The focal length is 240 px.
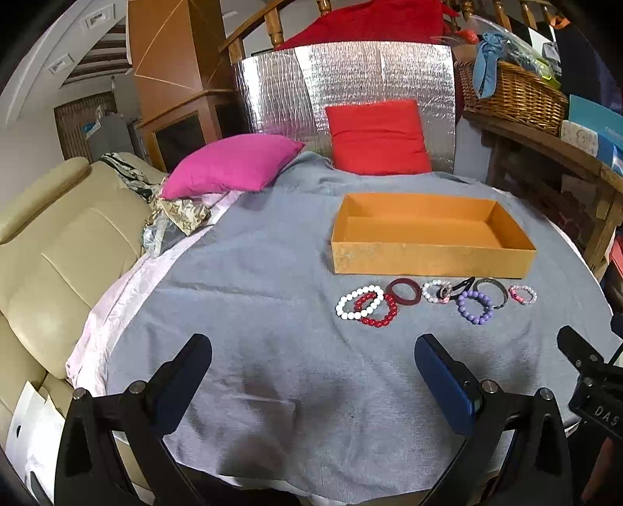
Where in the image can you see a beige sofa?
(58, 249)

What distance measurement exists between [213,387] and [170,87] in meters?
1.140

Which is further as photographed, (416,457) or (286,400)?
(286,400)

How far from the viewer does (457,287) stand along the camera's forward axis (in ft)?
1.043

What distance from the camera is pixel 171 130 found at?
0.824 meters

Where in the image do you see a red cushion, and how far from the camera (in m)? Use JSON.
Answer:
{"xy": [377, 136], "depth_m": 0.835}

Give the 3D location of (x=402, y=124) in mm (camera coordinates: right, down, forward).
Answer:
(378, -593, 811)

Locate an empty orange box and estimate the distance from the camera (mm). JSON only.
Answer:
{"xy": [428, 262], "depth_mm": 343}

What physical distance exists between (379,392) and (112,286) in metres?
0.693

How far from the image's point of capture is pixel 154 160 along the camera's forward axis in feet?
2.972

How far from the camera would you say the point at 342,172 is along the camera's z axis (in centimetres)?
78.2

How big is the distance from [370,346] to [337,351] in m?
0.043

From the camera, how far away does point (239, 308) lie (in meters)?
0.369

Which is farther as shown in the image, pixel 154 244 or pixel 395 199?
pixel 154 244

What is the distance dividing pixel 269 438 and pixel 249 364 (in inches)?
4.09

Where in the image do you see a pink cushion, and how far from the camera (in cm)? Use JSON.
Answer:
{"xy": [234, 165], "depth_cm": 56.8}

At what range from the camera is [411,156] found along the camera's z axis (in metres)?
0.807

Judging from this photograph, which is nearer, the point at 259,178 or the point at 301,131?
the point at 259,178

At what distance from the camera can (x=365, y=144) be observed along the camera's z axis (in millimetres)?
846

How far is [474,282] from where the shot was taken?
1.063ft

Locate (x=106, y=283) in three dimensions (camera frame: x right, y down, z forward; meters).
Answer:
(-0.587, 0.046, 0.496)
